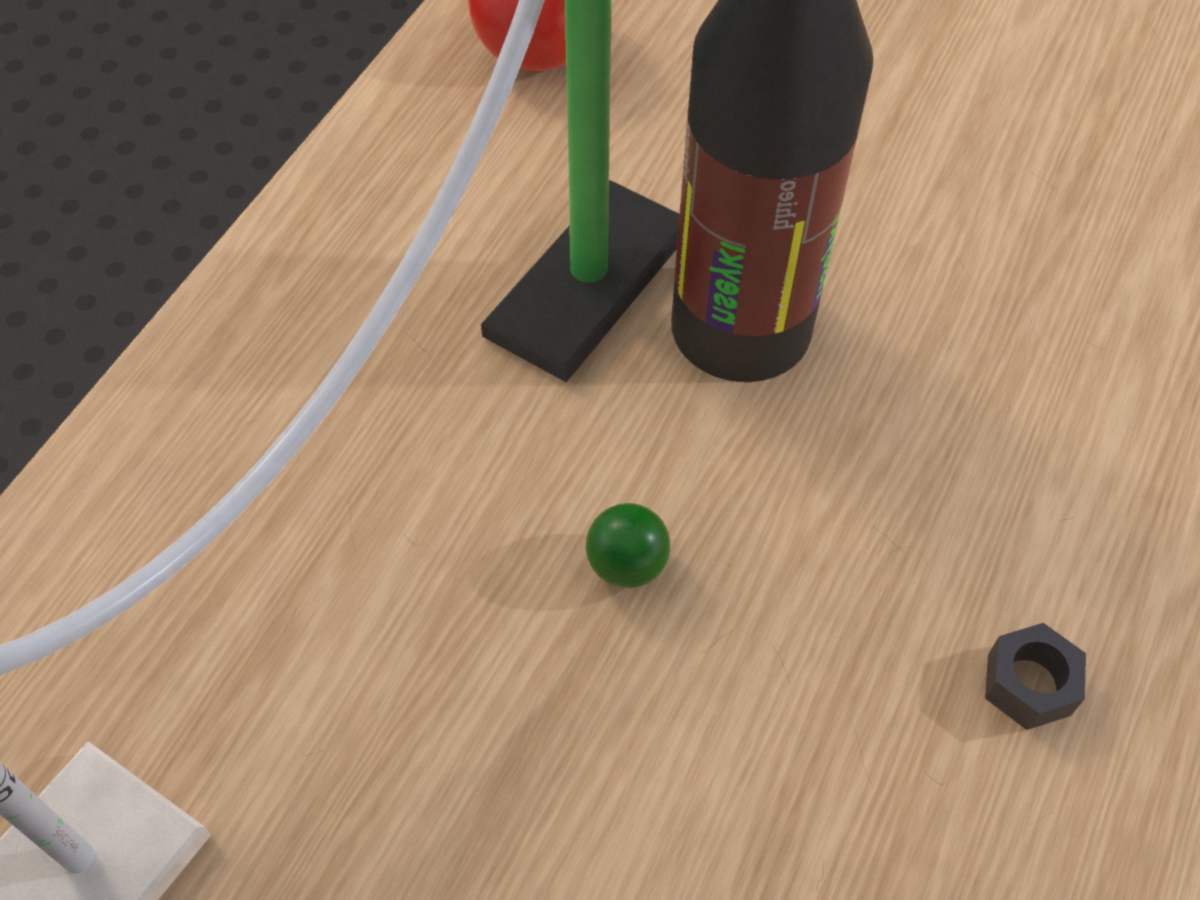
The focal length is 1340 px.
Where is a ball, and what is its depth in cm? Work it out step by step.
Position in the image: (628, 545)
Opposite edges: (586, 545), (670, 545)
Size in the image = 670 - 586 = 84 px
Real size ≈ 3.8 cm
Distance = focal length * real size / size in the image = 1340 * 3.8 / 84 = 60.6 cm
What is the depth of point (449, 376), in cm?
70.4
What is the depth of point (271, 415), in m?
0.690
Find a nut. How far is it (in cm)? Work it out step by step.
Position in the image: (1051, 658)
Opposite edges: (994, 645), (1077, 707)
Size in the image = sqrt((1077 - 994)^2 + (707 - 645)^2) = 104 px
Real size ≈ 4.3 cm
Distance = focal length * real size / size in the image = 1340 * 4.3 / 104 = 55.4 cm
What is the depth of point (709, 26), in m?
0.555
